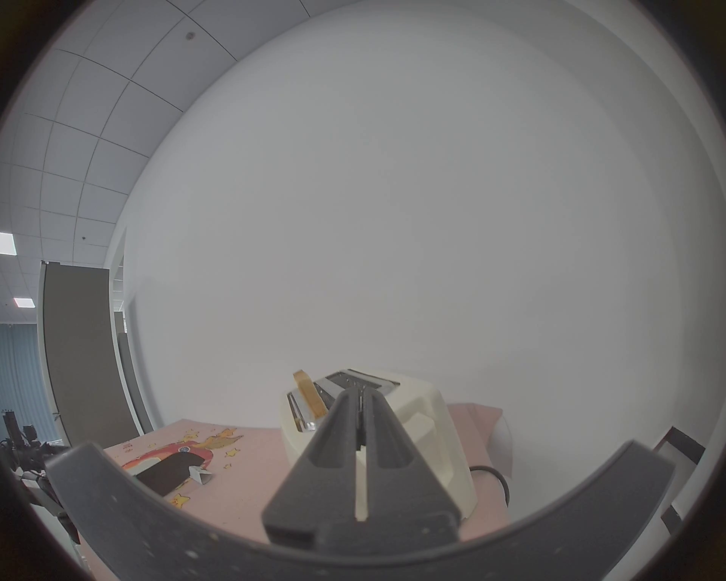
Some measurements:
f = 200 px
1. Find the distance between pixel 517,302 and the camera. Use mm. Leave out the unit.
301
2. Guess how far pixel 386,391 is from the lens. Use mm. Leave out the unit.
160
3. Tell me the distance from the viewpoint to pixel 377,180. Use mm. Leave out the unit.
395
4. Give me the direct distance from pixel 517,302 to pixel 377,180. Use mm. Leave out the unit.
373
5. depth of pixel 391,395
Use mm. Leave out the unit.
147
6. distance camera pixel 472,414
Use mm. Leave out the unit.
300
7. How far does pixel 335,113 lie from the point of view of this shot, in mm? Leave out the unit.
426
